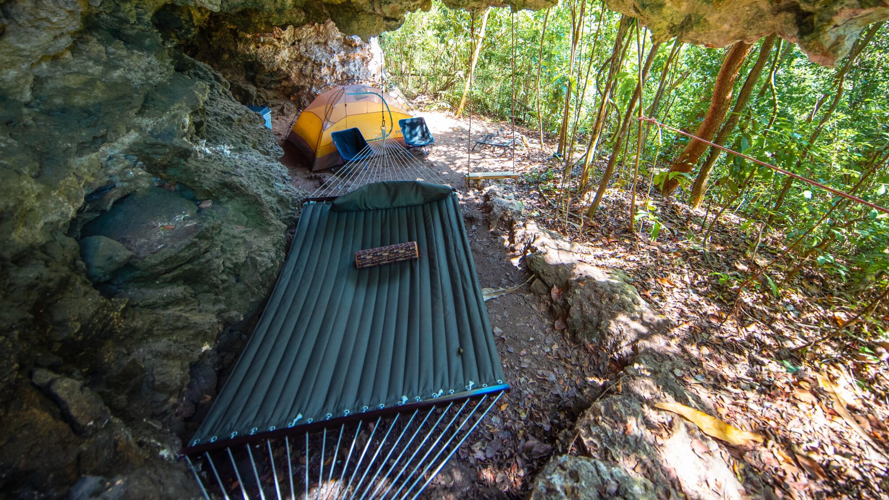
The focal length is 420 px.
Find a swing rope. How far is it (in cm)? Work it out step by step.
Position in the image: (513, 88)
Endpoints: (512, 10), (512, 171)
Size in the image = 171 − 10 = 161 px
Real size ≈ 180.8 cm
Distance from the camera = focal length × real size ÷ size in the image = 420 × 180.8 ÷ 161 = 471.7 cm
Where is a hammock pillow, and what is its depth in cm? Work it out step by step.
Position in the image: (391, 196)
Endpoints: (332, 203), (453, 189)
Size in the image = √((453 − 332)² + (203 − 189)²) = 122 px
Real size ≈ 128.1 cm
Distance from the camera = focal length × real size ÷ size in the image = 420 × 128.1 ÷ 122 = 441.0 cm
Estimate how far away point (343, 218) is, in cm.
430.4
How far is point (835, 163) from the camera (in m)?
3.851
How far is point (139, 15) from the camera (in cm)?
333.9
